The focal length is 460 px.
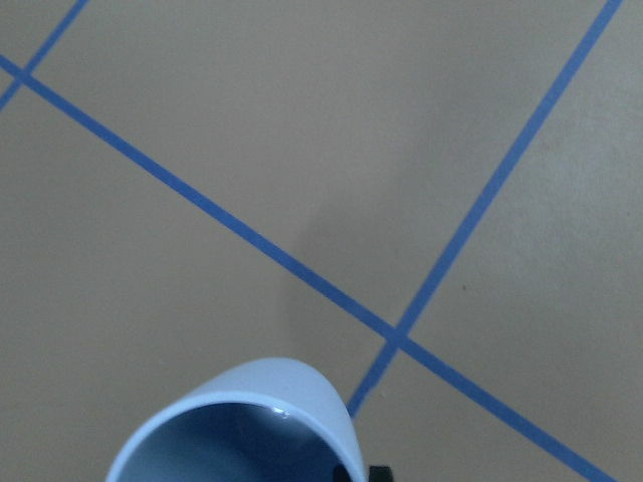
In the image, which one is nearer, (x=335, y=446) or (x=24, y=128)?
(x=335, y=446)

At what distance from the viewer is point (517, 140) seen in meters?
0.356

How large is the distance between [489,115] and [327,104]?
0.423 ft

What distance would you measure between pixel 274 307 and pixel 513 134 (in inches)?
8.92

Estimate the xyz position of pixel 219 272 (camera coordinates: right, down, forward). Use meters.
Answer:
(-0.079, 0.026, 0.358)

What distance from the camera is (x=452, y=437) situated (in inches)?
12.40

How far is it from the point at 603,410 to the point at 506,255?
0.119m

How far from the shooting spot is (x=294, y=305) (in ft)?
1.136

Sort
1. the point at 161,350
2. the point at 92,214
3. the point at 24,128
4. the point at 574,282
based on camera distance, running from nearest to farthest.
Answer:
the point at 574,282 → the point at 161,350 → the point at 92,214 → the point at 24,128

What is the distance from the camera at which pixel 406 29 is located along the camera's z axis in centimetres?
38.6

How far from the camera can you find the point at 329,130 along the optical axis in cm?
37.4

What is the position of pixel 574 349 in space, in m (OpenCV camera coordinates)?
(0.174, 0.076, 0.319)

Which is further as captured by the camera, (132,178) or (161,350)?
(132,178)

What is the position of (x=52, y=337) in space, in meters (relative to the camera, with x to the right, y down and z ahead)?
(-0.210, 0.077, 0.361)

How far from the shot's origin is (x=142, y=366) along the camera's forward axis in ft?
1.144

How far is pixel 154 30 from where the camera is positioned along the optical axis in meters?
0.412

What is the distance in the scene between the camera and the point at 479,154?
14.04 inches

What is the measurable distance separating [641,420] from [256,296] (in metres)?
0.276

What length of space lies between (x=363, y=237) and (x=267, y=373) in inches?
7.27

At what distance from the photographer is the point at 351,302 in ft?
1.124

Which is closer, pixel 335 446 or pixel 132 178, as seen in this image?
pixel 335 446

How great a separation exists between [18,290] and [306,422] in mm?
339

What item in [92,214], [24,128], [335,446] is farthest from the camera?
[24,128]
